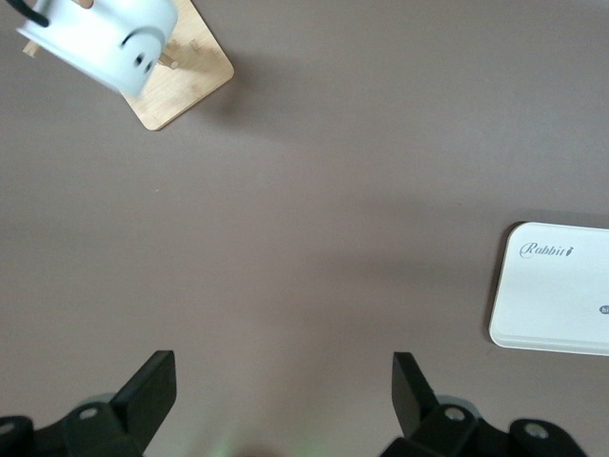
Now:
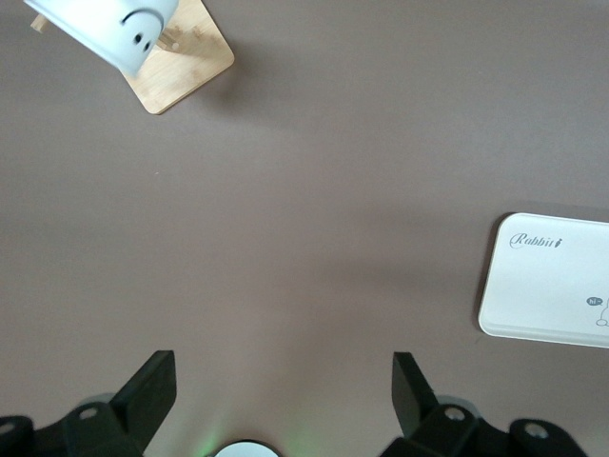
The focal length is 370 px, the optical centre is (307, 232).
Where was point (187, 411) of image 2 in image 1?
[195, 430]
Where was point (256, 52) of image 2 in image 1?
[256, 65]
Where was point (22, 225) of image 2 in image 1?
[21, 246]
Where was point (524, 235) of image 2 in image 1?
[535, 244]
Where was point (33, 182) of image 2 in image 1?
[31, 202]
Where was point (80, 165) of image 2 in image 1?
[78, 183]
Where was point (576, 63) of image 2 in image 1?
[585, 67]
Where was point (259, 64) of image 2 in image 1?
[259, 76]
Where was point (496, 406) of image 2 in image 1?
[508, 417]
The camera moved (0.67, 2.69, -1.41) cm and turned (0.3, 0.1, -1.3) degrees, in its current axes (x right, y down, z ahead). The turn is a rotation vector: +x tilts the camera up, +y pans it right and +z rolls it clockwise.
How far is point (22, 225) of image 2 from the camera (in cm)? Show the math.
Match in image 1: (21, 246)
Lens distortion: small
With the camera's turn undone = (21, 246) rotated by (-0.3, -0.1, 1.3) degrees = (20, 241)
Disparity in y = 241 − 225 = 16 px
Pixels from centre = 241 − 232 = 9 px
Depth = (focal length × move down − pixels from centre × move ahead) ÷ disparity = (370 × 2.69 − 9 × (-1.41)) ÷ 16 = (995.3 − (-12.69)) ÷ 16 = 1007.99 ÷ 16 = 63.0 cm
